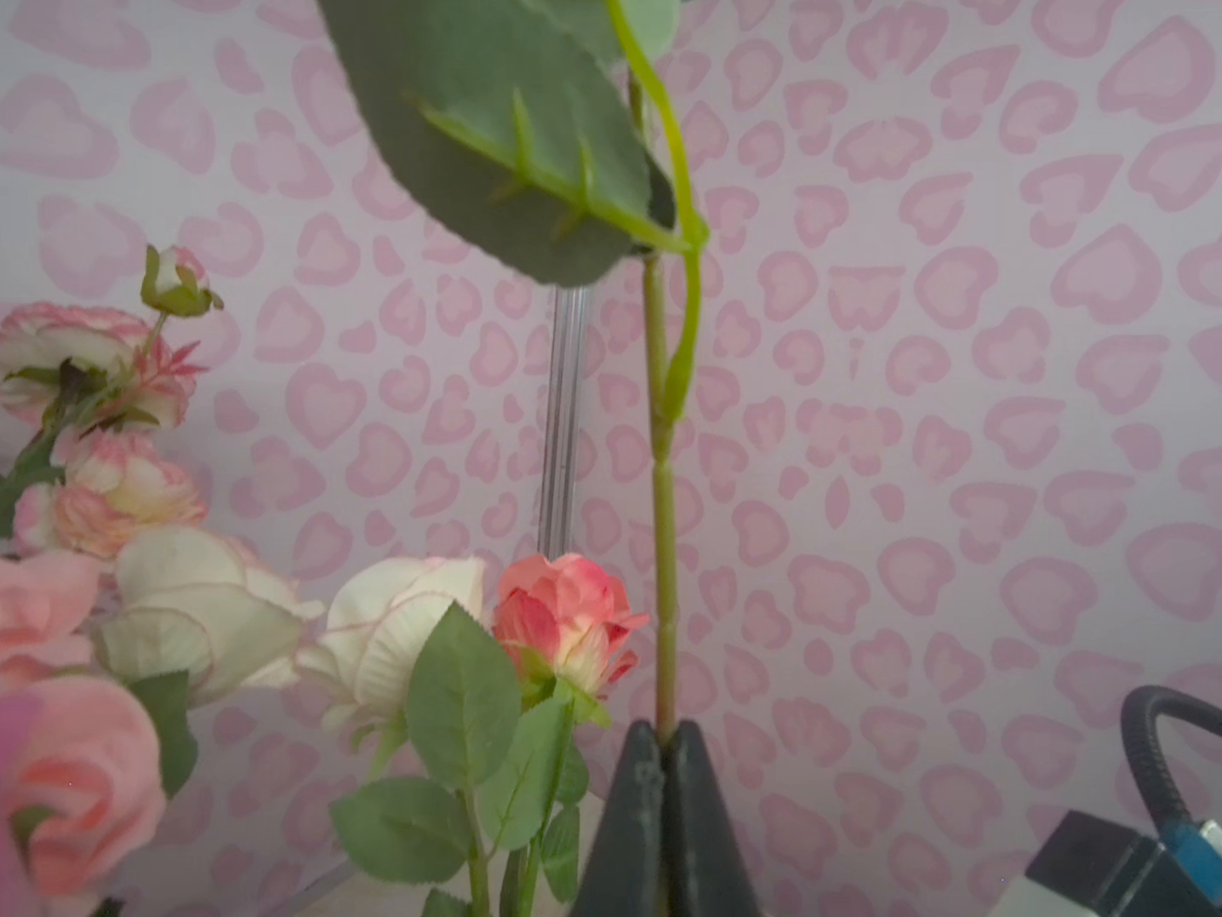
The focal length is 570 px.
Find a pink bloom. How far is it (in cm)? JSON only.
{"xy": [122, 492], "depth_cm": 24.2}
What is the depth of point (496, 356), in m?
0.706
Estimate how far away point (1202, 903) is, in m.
0.142
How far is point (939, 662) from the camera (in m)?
0.560
